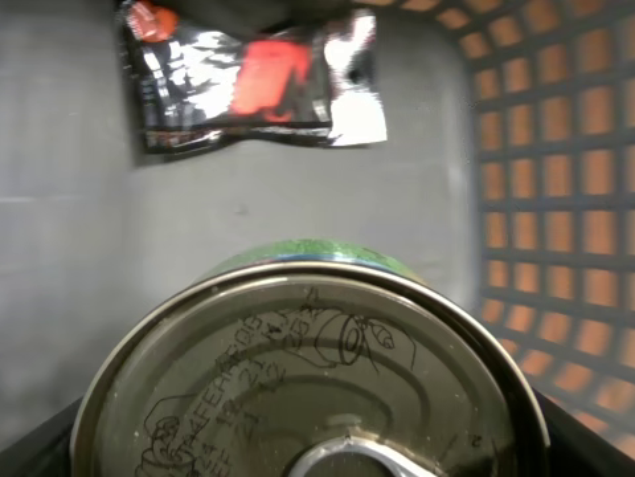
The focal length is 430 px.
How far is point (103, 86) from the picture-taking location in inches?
8.30

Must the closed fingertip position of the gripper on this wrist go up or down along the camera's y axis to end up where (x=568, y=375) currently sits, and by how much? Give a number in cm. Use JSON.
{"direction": "down", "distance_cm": 4.7}

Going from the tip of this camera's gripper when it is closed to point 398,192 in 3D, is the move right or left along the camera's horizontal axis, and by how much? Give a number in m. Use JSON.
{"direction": "right", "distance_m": 0.058}

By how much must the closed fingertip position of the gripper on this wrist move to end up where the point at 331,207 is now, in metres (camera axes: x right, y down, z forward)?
(0.011, -0.054, 0.178)

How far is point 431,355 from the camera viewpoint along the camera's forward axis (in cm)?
6.7

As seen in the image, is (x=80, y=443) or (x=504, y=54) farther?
(x=504, y=54)

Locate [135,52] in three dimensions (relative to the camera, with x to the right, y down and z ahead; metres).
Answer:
(-0.088, -0.090, 0.205)

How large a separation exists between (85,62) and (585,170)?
282 millimetres

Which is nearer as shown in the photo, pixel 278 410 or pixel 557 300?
pixel 278 410

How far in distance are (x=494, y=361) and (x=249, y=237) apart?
7.65 inches

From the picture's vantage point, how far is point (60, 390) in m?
0.207

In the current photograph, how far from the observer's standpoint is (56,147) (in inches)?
7.95

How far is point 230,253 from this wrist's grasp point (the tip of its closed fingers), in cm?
15.8

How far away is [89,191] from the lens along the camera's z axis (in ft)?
0.687

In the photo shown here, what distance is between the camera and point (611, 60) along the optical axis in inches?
9.27

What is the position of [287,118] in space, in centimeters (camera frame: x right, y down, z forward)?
(-1.7, -6.9, 24.8)

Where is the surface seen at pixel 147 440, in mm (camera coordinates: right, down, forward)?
(-27, 32, 68)

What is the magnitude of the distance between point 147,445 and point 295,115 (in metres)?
0.211

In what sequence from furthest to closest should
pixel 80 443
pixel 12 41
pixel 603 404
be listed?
pixel 603 404 > pixel 12 41 > pixel 80 443

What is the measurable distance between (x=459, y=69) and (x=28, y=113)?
0.270 m

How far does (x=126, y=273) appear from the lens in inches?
8.61

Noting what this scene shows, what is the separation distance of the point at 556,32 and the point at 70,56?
0.267m

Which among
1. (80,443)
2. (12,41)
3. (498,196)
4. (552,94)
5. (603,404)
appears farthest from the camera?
(498,196)

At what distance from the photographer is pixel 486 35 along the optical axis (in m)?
0.283

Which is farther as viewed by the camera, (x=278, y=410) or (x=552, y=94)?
(x=552, y=94)

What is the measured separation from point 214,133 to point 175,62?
3.9cm

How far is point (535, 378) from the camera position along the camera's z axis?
0.865 ft
